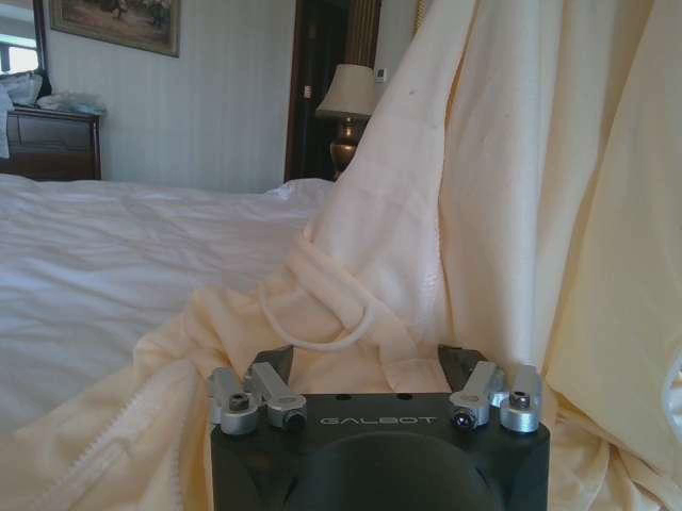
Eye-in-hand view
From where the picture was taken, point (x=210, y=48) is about 3.34 m away.
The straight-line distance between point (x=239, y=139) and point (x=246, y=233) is 3.02 m.
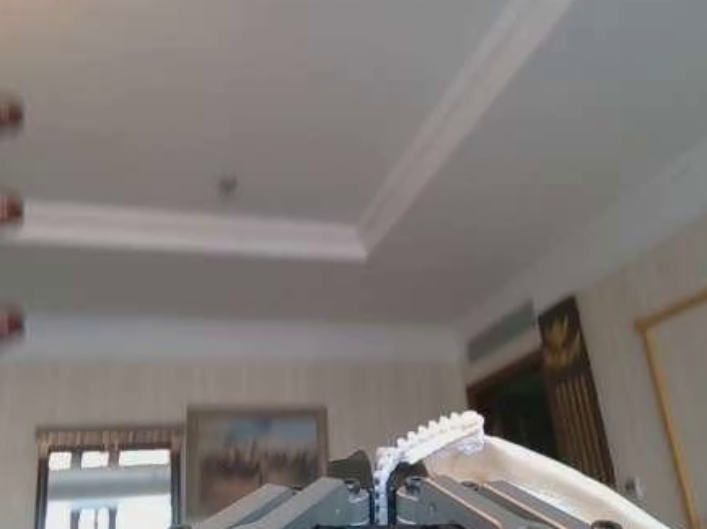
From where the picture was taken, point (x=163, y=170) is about 2.53 m away.
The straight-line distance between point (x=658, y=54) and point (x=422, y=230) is 1.21 m.
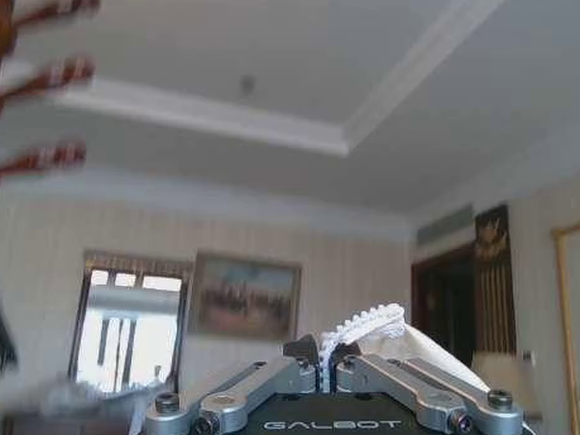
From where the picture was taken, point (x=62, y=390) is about 2.80 m away.
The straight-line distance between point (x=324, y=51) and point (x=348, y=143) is 0.82 m.
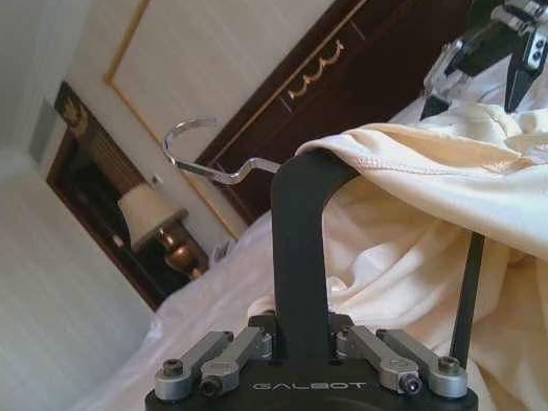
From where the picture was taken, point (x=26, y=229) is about 3.47 m away.
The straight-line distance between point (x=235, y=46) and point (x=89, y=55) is 1.17 m.
